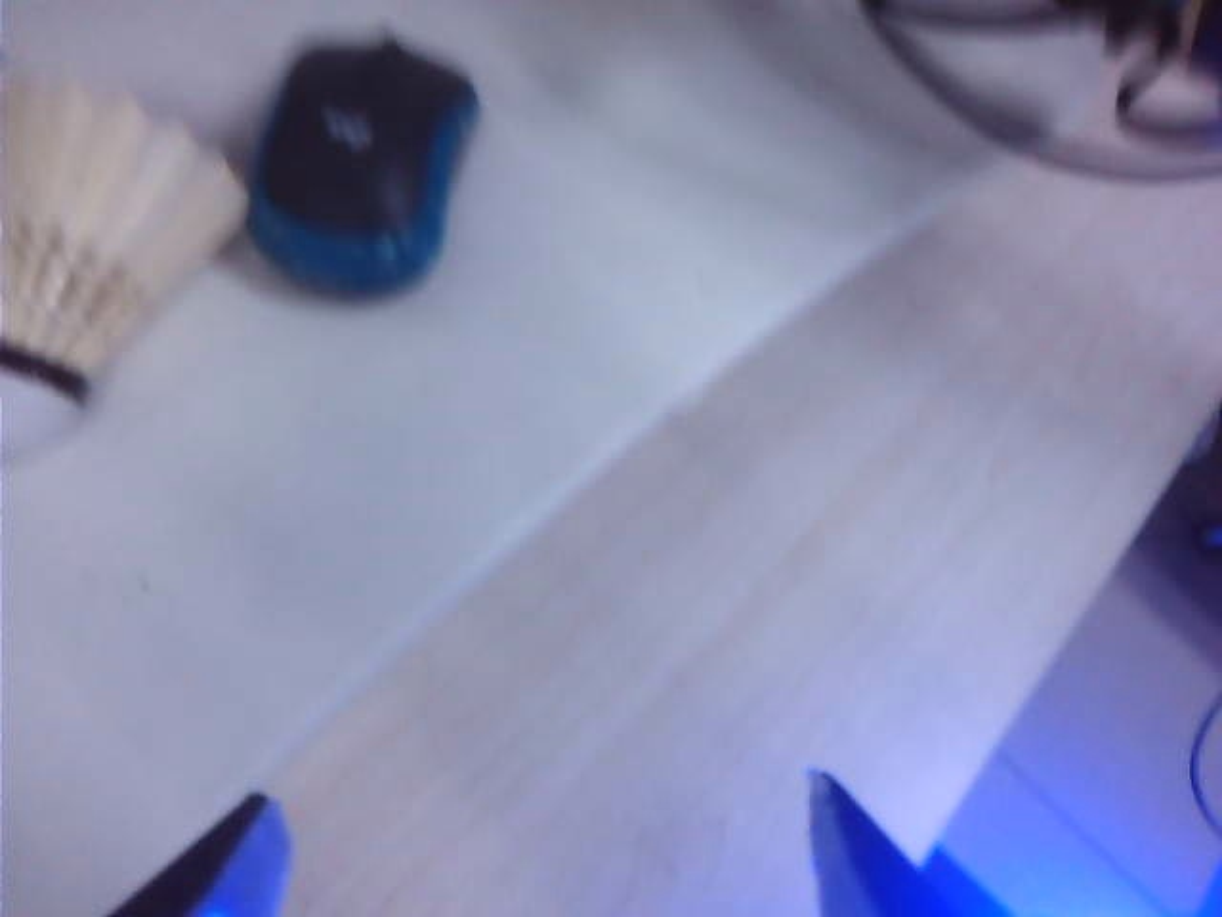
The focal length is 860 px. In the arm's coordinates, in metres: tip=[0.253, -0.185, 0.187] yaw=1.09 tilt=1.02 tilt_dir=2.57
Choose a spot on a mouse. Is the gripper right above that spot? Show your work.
Mouse: at (371, 123)
Going straight down, the gripper lands at: (495, 893)
Offset right in the picture ≈ -0.054 m
Offset up in the picture ≈ 0.184 m
Picture right, in the arm's axes = (cos(yaw), sin(yaw)) = (cos(1.09), sin(1.09)) = (0.462, 0.887)
Picture up, in the arm's axes = (-sin(yaw), cos(yaw)) = (-0.887, 0.462)
Move = offset right × picture right + offset up × picture up = -0.054 × (0.462, 0.887) + 0.184 × (-0.887, 0.462) = (-0.188, 0.037) m
Target = tip + move = (0.253, -0.185) + (-0.188, 0.037) = (0.065, -0.148) m
Length of the move = √((-0.188)² + 0.037²) = 0.192 m
Lined up (within 0.02 m)? 0.192 ≥ 0.02, so no
